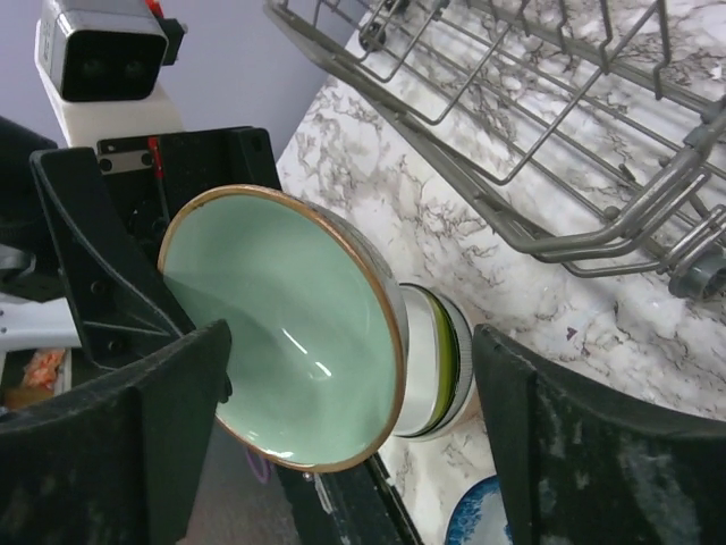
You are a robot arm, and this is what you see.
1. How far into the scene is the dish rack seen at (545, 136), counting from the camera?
The dish rack seen at (545, 136) sits about 36.5 cm away.
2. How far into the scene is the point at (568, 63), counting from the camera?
The point at (568, 63) sits about 37.1 cm away.
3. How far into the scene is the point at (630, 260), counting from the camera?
The point at (630, 260) sits about 30.2 cm away.
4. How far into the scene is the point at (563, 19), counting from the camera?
The point at (563, 19) sits about 37.6 cm away.
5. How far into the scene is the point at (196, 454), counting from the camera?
The point at (196, 454) sits about 12.3 cm away.
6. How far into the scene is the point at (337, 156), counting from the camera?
The point at (337, 156) sits about 58.8 cm away.
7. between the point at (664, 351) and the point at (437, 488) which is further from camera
The point at (437, 488), by depth.
